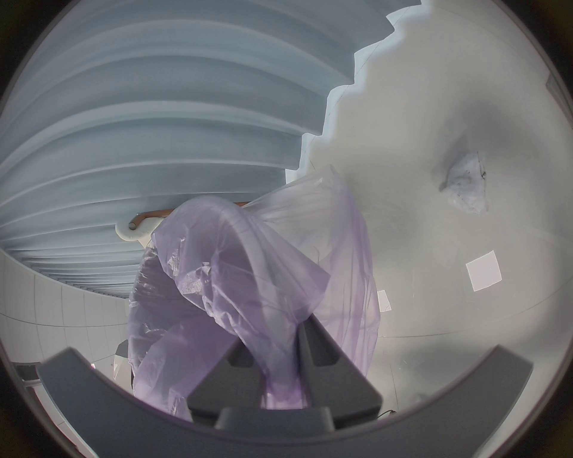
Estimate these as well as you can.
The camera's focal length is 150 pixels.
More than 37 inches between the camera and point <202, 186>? no
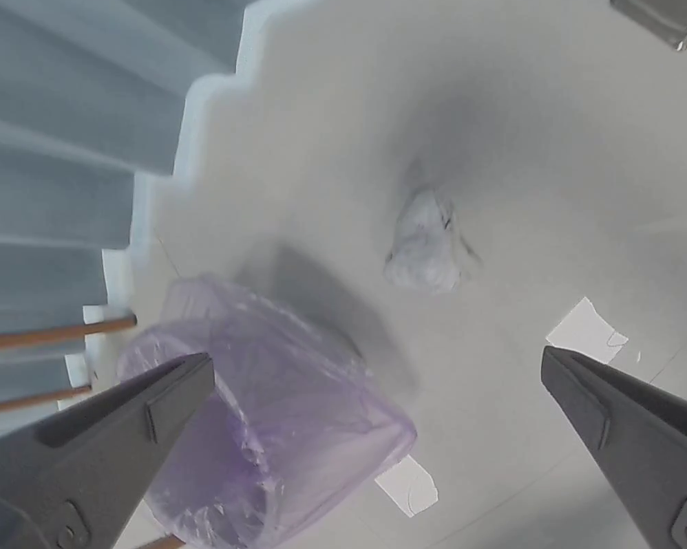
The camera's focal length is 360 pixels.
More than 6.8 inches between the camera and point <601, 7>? yes
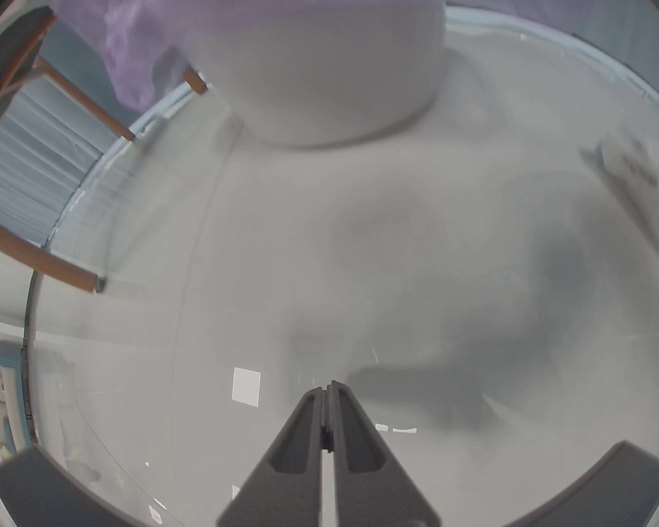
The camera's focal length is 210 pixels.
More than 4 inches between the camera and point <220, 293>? yes
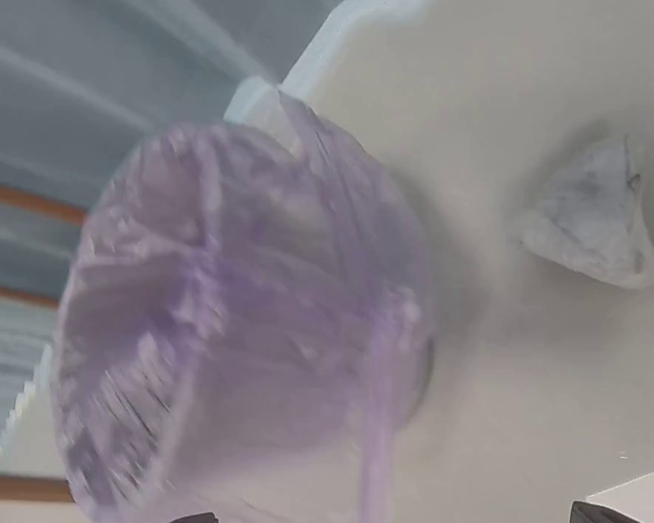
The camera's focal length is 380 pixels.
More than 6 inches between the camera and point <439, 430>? yes
